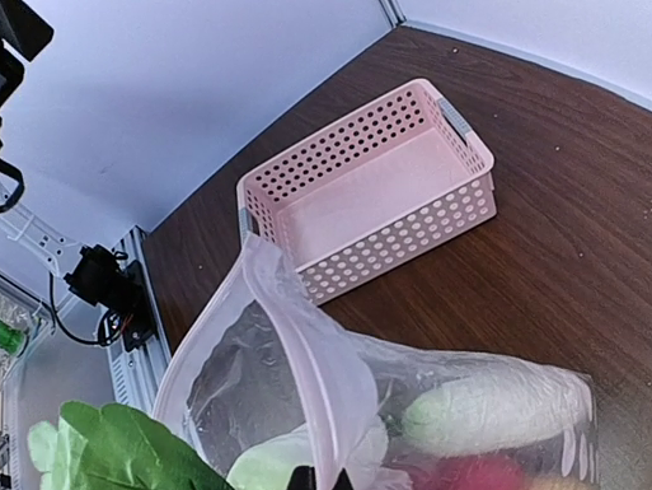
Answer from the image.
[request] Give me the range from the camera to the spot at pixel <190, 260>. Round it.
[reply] ~69 centimetres.
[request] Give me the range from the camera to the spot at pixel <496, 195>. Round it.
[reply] ~48 centimetres.
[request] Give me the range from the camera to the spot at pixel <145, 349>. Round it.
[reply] ~62 centimetres.
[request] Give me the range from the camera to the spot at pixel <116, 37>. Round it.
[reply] ~63 centimetres.
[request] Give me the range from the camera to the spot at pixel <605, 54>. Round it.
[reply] ~47 centimetres.
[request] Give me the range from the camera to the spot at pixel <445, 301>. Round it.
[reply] ~44 centimetres.
